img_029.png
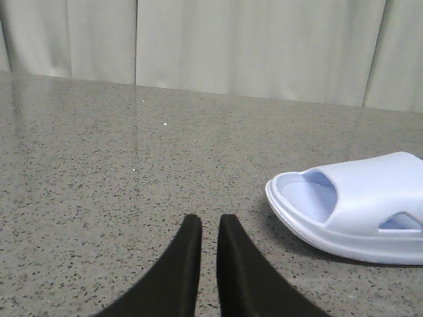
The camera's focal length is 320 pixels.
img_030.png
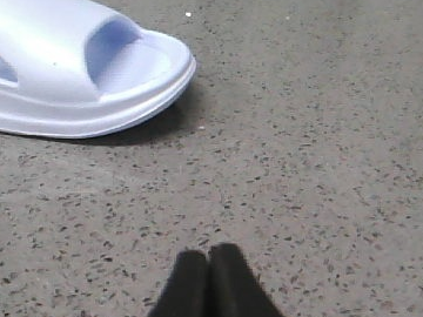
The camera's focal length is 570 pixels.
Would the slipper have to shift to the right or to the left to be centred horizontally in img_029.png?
left
